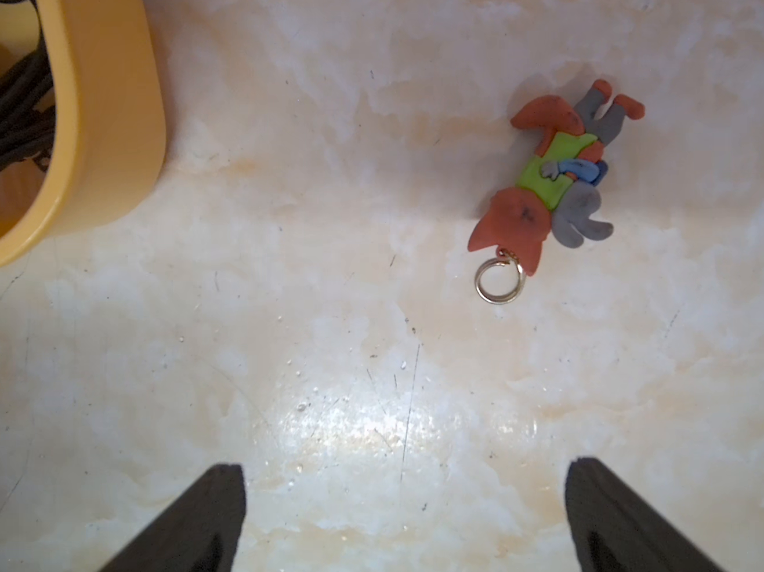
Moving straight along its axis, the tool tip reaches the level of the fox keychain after 3.5 inches.
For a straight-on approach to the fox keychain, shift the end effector 2.4 inches right and 1.7 inches up.
